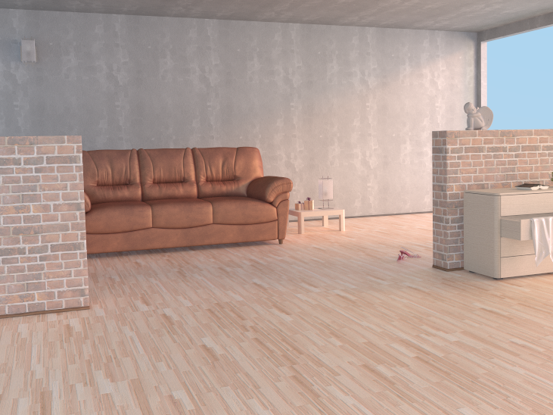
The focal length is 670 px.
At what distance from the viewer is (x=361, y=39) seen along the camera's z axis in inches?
338

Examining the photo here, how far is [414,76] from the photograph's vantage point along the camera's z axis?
349 inches

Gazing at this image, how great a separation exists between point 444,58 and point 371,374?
6.99 meters

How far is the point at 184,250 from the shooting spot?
21.0 feet

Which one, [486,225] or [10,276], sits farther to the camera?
[486,225]

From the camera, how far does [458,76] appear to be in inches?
358

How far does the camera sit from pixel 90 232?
6005 mm

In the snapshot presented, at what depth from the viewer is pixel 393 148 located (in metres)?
8.85

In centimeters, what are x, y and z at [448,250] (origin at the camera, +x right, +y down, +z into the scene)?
(130, 32, 499)

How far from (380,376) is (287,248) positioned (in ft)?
11.6

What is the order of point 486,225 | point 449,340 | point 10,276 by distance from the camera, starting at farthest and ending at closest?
point 486,225
point 10,276
point 449,340

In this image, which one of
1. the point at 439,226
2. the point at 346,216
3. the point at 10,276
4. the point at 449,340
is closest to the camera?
the point at 449,340

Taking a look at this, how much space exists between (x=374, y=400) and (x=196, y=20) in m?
6.21

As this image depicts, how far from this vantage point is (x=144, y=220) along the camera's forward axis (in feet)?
20.1

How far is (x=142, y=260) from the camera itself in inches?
233

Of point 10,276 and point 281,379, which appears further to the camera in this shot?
point 10,276

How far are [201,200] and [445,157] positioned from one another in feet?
8.51

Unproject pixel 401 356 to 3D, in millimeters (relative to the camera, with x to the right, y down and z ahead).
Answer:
(573, 682, 3066)

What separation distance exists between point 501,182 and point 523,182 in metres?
0.20

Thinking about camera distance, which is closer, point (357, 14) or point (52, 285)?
point (52, 285)

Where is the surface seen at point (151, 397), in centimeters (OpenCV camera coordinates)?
(-49, 74, 269)

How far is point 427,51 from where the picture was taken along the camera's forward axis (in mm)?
8902

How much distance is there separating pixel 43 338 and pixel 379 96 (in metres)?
6.14
